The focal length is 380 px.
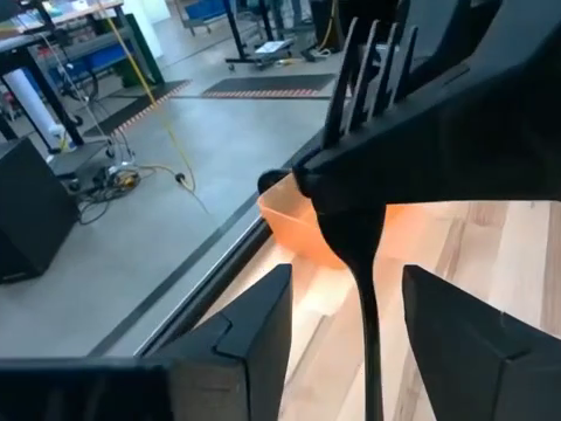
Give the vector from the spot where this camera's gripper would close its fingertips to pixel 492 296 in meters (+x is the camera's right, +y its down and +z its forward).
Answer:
(0.182, 0.062, 0.234)

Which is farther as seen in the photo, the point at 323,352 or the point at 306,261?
the point at 306,261

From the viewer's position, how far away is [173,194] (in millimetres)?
2521

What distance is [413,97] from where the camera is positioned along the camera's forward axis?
0.315ft

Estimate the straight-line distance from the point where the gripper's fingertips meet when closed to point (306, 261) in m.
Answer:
0.345

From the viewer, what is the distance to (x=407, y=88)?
107 millimetres

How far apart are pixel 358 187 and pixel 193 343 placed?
5.6 cm

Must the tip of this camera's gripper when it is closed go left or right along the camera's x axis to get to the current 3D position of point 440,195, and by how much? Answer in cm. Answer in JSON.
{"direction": "right", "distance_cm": 2.4}

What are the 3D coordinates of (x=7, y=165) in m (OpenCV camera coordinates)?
(-1.424, -0.236, 2.104)

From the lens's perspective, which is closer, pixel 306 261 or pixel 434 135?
pixel 434 135

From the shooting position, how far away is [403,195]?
0.327 feet

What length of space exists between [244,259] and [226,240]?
1.522 m

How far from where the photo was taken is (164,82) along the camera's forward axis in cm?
483.0

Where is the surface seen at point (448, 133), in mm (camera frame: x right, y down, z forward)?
(43, -19, 93)

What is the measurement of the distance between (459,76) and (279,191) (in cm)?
39.0

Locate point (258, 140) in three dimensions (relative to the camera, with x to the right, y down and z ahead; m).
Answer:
(-0.154, -0.517, 2.848)

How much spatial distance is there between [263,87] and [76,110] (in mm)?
1771

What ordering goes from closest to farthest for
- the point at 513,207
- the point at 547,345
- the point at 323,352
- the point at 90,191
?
the point at 547,345 < the point at 323,352 < the point at 513,207 < the point at 90,191

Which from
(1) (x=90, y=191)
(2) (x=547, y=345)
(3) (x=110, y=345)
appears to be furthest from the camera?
(1) (x=90, y=191)

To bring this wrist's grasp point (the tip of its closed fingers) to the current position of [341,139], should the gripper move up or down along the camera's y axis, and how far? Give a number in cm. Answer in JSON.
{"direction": "up", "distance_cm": 3.9}

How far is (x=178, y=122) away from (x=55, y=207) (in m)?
1.513

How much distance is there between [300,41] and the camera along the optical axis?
439.4 centimetres

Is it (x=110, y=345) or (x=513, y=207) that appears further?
(x=110, y=345)

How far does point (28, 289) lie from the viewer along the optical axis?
2061 mm

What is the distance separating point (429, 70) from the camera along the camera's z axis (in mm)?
109

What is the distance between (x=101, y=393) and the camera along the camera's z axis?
3.7 cm

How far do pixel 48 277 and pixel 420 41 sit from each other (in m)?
2.397
